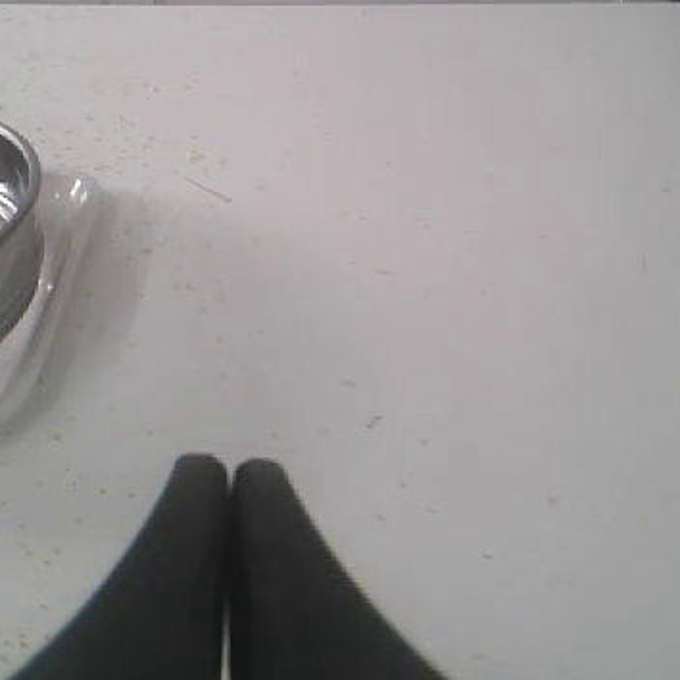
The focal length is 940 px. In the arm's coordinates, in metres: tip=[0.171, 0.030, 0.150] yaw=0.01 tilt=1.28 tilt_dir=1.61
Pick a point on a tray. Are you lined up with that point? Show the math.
Tray: pixel (50, 306)
Where the gripper would land if lowered straight down: below the picture
Gap right in the picture ≈ -0.091 m
Gap up in the picture ≈ 0.245 m
Picture right, in the arm's axes = (cos(yaw), sin(yaw)) = (cos(0.01), sin(0.01)) = (1.000, 0.010)
Picture up, in the arm's axes = (-sin(yaw), cos(yaw)) = (-0.010, 1.000)
Move = gap right × picture right + gap up × picture up = -0.091 × (1.000, 0.010) + 0.245 × (-0.010, 1.000) = (-0.093, 0.244) m
Goal = tip + move = (0.171, 0.030) + (-0.093, 0.244) = (0.078, 0.274) m
Length of the move = √((-0.093)² + 0.244²) = 0.261 m
Lined up (within 0.02 m)? 0.261 ≥ 0.02, so no
